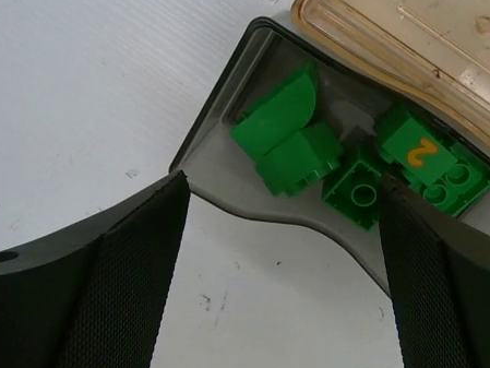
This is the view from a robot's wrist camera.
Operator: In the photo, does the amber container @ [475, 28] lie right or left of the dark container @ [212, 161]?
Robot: right
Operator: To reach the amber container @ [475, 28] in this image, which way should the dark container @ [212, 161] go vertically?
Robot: up
